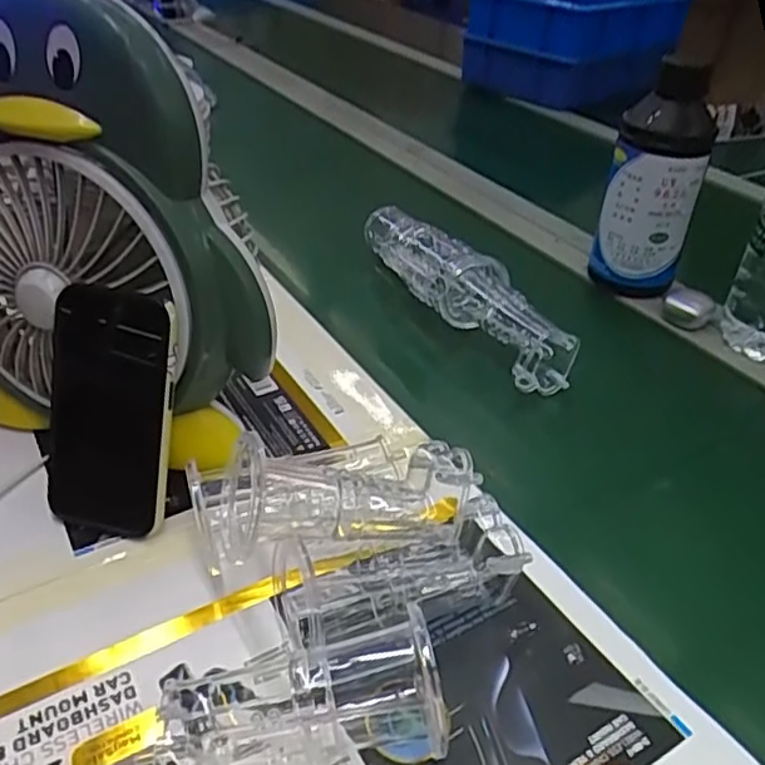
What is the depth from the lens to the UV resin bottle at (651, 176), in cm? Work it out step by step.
Edges: (685, 64), (623, 294)
Real size across the view ≈ 22.6 cm
Apparent size = sqrt((685 - 623)^2 + (294 - 64)^2) = 238 px
Focal length ≈ 720 px
Distance = focal length * real size / apparent size = 720 * 22.6 / 238 = 68.4 cm
